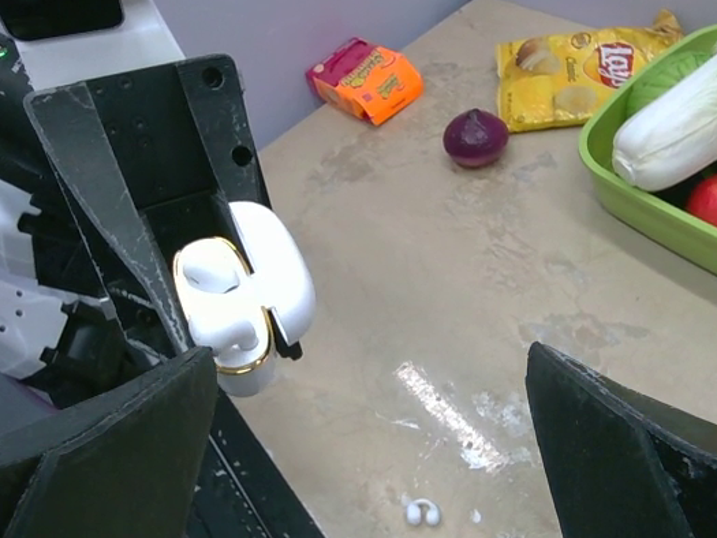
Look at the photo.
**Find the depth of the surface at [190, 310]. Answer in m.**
Approx. 0.163 m.

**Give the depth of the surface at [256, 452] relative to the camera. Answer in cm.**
Approx. 51.8 cm.

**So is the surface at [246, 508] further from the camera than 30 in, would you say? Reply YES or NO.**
NO.

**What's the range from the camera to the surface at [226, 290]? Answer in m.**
Approx. 0.166 m.

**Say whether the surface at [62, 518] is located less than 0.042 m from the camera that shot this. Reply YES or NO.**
NO.

